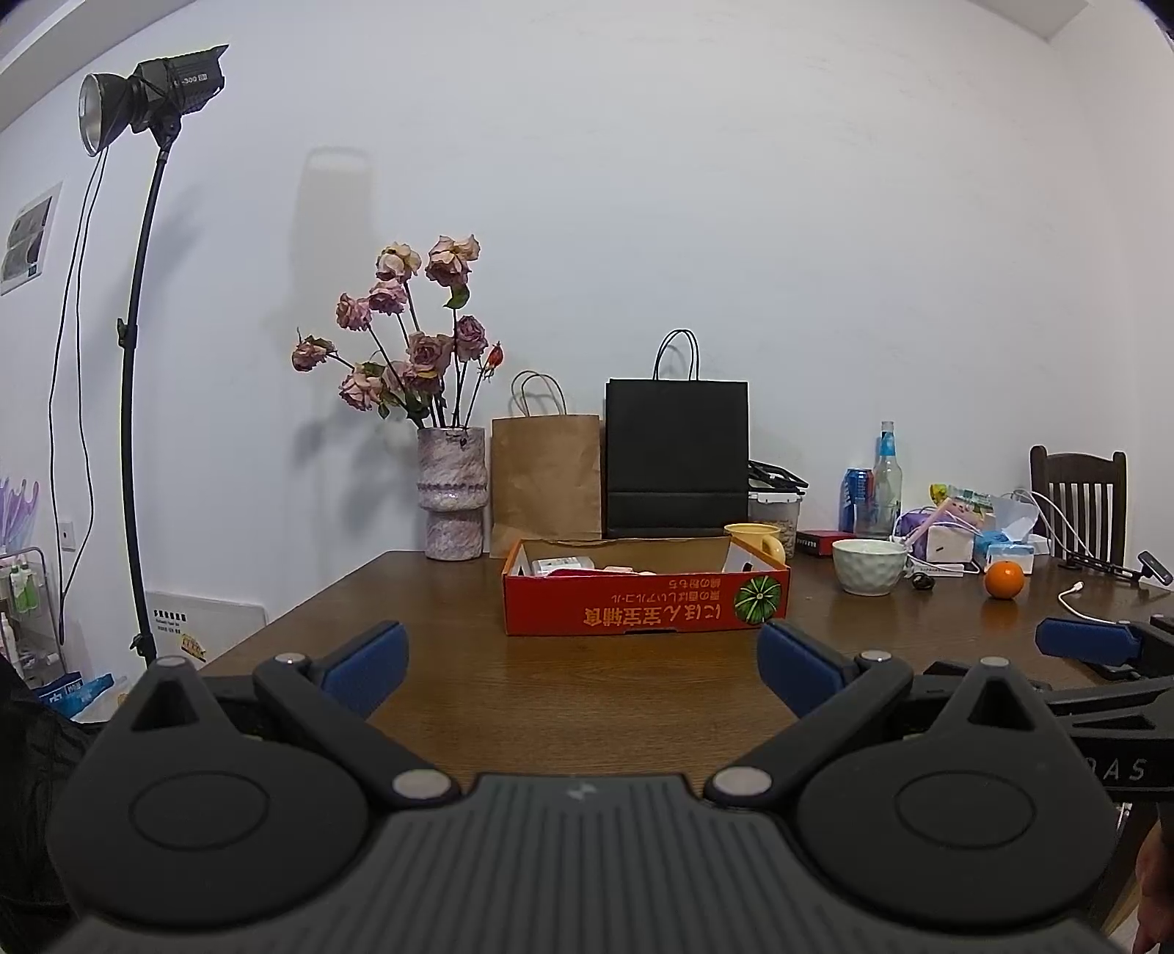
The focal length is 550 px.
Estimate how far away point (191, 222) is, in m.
1.01
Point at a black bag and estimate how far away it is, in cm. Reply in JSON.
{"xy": [676, 459], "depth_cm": 95.8}
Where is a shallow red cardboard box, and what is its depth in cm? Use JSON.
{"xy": [646, 606], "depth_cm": 59.5}
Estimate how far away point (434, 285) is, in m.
1.04
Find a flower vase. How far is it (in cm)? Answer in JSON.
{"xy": [452, 500], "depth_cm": 95.2}
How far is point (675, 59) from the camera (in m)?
0.98
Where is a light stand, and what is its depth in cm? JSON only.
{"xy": [128, 381], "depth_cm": 71.3}
